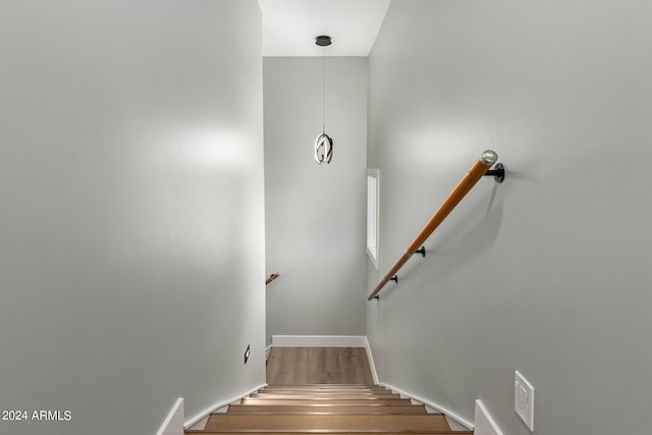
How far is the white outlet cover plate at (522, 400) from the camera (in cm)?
127.0
